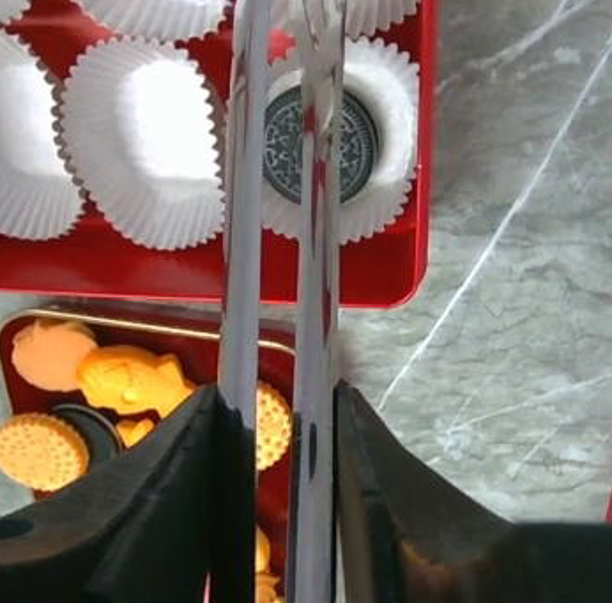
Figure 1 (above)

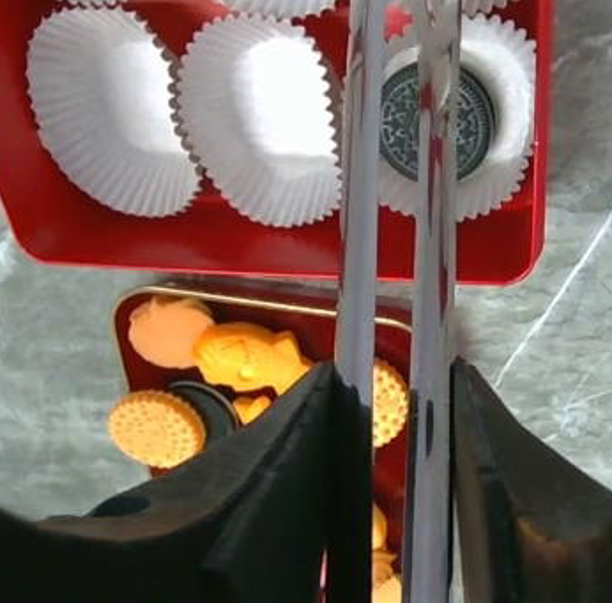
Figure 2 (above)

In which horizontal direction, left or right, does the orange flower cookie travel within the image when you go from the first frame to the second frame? right
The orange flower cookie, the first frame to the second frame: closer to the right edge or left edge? right edge
